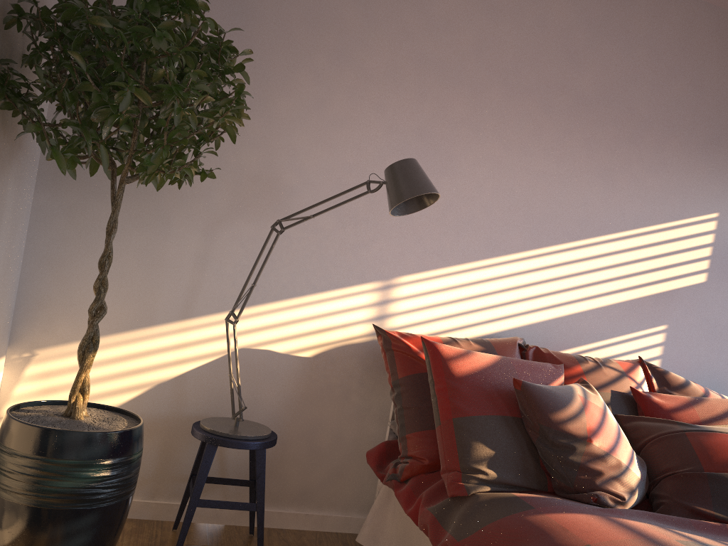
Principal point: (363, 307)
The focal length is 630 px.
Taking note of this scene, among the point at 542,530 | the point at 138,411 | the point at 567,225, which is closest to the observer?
the point at 542,530

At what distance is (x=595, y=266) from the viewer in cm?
319

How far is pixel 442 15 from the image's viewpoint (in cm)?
289

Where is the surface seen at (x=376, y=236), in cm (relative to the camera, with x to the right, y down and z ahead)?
(6, -33, 287)

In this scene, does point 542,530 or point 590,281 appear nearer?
point 542,530

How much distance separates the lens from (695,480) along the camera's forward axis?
2.25 metres

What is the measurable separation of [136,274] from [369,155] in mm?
1136

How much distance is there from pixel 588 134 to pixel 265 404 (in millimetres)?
2048

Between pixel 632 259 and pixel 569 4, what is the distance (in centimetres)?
130

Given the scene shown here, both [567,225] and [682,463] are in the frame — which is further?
[567,225]

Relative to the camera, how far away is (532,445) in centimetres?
233

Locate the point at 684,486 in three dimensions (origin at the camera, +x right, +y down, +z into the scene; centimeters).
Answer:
(114, 64, 225)

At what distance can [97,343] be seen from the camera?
2046mm

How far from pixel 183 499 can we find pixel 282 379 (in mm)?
639

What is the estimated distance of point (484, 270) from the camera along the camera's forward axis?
3.03 metres

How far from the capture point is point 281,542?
2.67 meters

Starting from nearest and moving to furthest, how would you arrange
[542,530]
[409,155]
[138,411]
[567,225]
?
[542,530] < [138,411] < [409,155] < [567,225]

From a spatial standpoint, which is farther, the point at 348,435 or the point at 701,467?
the point at 348,435

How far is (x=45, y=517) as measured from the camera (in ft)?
6.06

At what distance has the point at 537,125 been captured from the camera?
3057 millimetres

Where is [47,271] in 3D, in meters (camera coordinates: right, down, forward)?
(-1.26, -0.15, 2.51)

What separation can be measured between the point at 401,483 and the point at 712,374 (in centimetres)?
204

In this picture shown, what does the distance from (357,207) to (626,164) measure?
144cm
